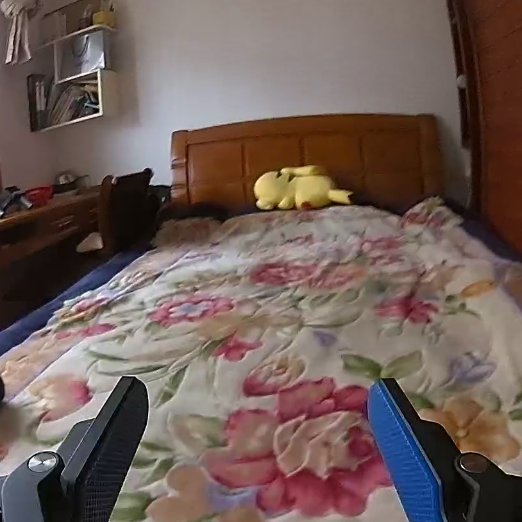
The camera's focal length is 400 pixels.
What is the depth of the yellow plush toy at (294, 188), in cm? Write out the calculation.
True size: about 34.9 cm
Edges: (255, 192), (333, 185)
Size in the image = sqrt((333 - 255)^2 + (192 - 185)^2) = 78 px
Depth = focal length * true size / size in the image = 400 * 34.9 / 78 = 179.0 cm
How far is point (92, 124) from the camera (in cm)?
202.1
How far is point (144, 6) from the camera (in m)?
1.752
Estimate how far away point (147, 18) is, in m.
1.778
